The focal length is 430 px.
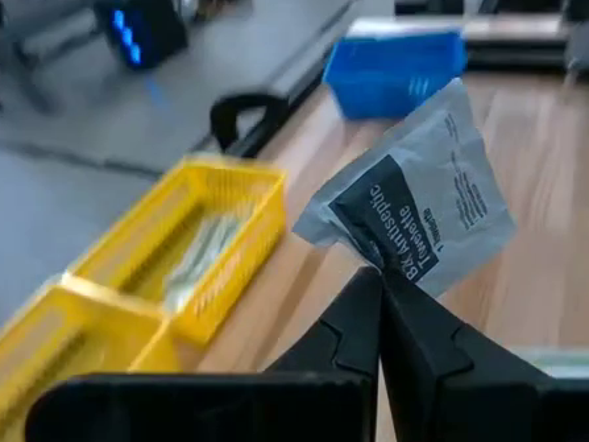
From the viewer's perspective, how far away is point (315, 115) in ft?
1.734

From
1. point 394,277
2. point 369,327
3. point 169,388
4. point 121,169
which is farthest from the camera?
point 121,169

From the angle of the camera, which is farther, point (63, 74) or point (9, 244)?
point (63, 74)

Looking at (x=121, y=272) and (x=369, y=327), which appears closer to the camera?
(x=369, y=327)

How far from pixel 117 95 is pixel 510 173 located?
9.906 ft

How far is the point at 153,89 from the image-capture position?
9.575 ft

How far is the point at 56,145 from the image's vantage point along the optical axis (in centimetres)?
263.0

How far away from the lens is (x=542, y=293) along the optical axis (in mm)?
276

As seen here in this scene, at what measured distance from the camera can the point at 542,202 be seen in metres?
0.334

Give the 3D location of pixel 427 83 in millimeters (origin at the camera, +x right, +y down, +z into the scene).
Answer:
(140, -144, 435)

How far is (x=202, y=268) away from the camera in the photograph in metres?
0.360

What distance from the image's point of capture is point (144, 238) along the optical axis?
1.225ft

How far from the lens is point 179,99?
2702mm

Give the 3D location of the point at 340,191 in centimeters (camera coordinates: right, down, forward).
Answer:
(1.0, -0.6, 9.1)

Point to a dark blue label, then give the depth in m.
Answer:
[410, 207], 0.100 m

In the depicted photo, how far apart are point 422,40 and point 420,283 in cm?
47.1

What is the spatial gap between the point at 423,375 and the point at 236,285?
0.275 metres

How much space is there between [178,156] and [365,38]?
182.5cm
